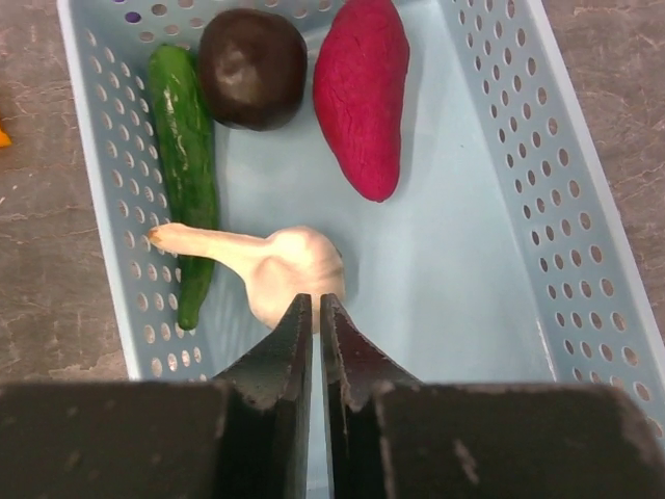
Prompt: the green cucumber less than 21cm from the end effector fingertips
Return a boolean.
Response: True

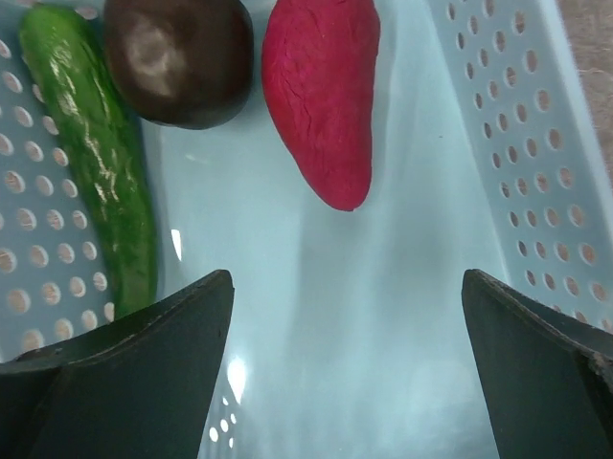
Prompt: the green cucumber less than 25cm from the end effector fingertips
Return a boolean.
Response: True

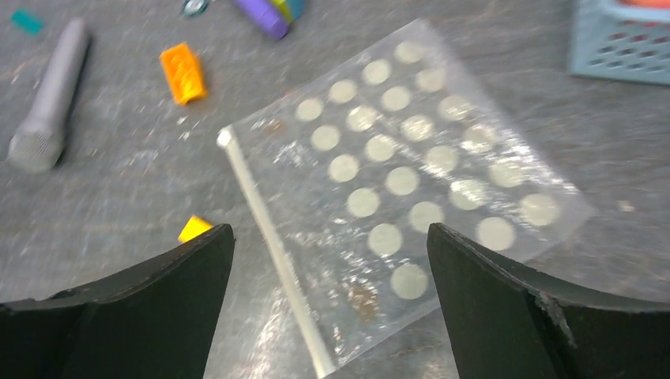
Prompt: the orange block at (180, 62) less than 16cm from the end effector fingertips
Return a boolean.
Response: False

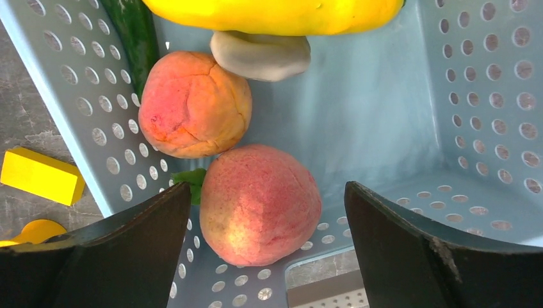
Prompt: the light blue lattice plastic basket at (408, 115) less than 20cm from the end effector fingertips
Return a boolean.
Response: True

